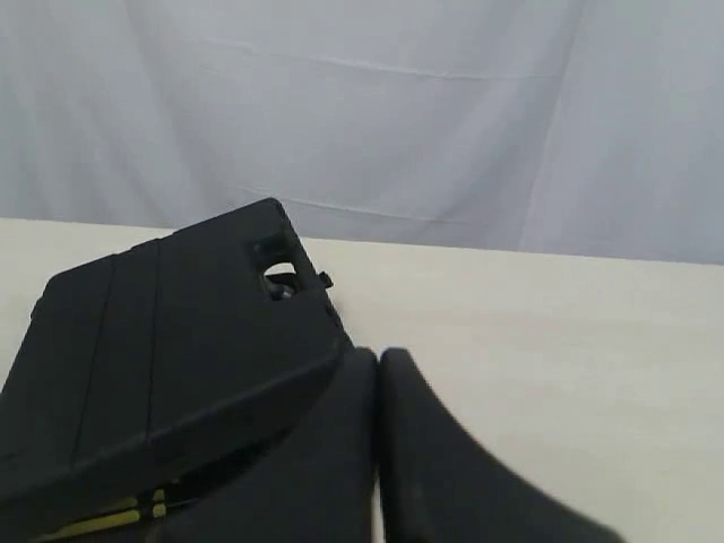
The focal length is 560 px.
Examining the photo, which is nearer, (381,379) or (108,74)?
(381,379)

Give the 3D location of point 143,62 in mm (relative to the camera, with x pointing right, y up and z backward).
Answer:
(-288, 245, -743)

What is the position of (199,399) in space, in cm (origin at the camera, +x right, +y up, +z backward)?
(-8.5, -8.0, -29.6)

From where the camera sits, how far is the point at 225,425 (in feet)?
0.957

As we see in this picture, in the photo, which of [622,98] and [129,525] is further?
[622,98]

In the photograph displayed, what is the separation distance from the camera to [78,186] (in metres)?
0.830

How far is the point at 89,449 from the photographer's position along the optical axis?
0.929ft

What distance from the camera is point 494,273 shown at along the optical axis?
0.631 meters

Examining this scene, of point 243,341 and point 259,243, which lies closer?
point 243,341

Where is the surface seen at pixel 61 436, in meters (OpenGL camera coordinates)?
(-0.158, -0.099, -0.298)

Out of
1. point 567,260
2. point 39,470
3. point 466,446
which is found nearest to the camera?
point 466,446

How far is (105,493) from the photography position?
11.20 inches

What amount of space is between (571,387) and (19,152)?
0.795 metres

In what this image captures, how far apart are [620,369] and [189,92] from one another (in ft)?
2.027

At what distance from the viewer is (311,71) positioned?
29.04 inches

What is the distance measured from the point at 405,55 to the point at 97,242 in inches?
17.65

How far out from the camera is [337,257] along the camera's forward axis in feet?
2.151

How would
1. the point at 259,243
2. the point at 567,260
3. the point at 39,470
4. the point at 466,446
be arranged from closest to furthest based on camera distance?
the point at 466,446 → the point at 39,470 → the point at 259,243 → the point at 567,260

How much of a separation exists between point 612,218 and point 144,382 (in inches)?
26.67

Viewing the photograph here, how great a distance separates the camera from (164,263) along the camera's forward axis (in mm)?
449

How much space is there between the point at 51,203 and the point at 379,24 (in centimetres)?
55.2

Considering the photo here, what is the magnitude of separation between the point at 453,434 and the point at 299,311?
0.267m

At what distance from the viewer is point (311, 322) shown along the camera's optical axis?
330mm
